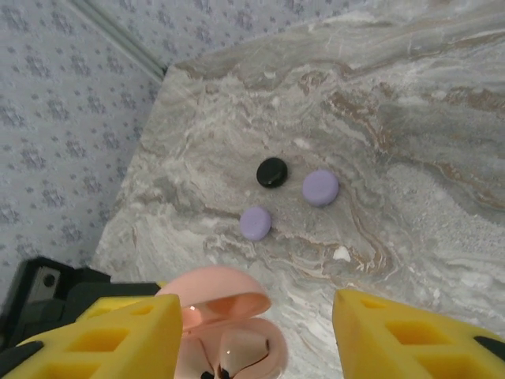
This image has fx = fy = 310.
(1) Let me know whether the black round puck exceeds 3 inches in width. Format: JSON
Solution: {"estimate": false}
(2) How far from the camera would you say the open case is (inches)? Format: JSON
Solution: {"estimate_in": 4.2}
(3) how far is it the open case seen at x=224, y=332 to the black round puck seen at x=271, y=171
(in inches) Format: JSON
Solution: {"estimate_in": 14.2}
